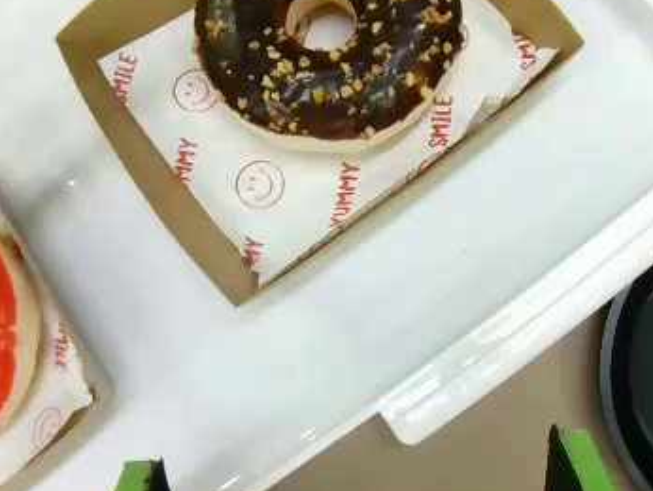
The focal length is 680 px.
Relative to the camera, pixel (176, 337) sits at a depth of 248 millimeters.
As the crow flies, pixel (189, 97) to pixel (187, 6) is 38 millimeters.
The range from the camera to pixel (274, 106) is 215 millimeters.
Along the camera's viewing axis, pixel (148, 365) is 248 millimeters out.
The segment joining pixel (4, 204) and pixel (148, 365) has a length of 97 millimeters.
